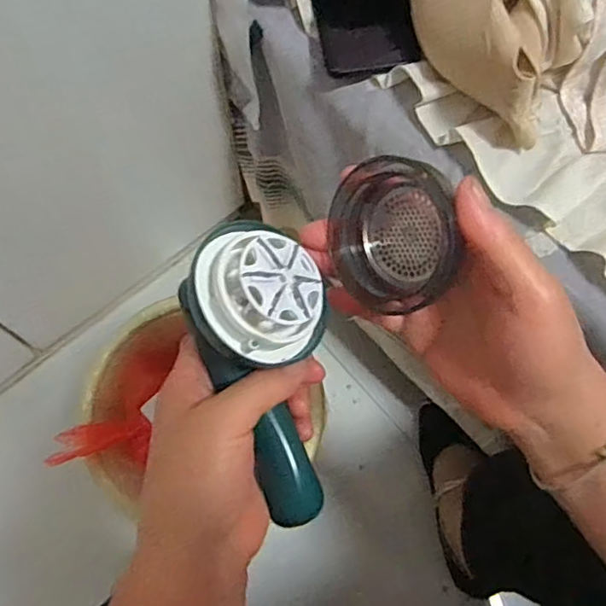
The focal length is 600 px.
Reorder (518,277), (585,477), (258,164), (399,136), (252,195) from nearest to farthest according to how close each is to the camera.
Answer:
(518,277)
(585,477)
(399,136)
(258,164)
(252,195)

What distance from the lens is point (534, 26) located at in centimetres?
41.3

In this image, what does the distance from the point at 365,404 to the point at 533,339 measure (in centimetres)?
55.7

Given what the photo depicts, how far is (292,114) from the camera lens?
21.66 inches

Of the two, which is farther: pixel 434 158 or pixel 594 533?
pixel 434 158

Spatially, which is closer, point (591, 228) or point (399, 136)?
point (591, 228)

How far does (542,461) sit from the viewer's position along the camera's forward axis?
29.6 cm

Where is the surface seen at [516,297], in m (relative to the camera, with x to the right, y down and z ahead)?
(0.091, -0.002, 0.254)

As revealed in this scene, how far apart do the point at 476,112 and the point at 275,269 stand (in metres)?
0.267

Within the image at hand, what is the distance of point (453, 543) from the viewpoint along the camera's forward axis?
0.686 metres

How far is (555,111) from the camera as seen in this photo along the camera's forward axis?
465 mm

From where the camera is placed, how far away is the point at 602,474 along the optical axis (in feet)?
0.907

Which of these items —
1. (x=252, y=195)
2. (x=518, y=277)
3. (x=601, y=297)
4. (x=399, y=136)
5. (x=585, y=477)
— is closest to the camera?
(x=518, y=277)

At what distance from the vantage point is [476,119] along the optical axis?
0.460 metres

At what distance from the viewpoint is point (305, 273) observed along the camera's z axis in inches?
11.30

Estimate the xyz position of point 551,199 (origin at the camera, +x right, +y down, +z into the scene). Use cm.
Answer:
(17.8, -7.4, 42.7)

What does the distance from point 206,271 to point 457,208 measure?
117 millimetres

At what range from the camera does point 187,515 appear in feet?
0.867

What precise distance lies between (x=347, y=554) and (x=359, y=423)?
163 mm

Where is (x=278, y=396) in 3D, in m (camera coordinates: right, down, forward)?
(-0.012, 0.046, 0.292)

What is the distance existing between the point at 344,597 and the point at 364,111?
577 millimetres

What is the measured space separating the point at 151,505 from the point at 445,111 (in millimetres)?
354

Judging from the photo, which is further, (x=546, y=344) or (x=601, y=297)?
(x=601, y=297)
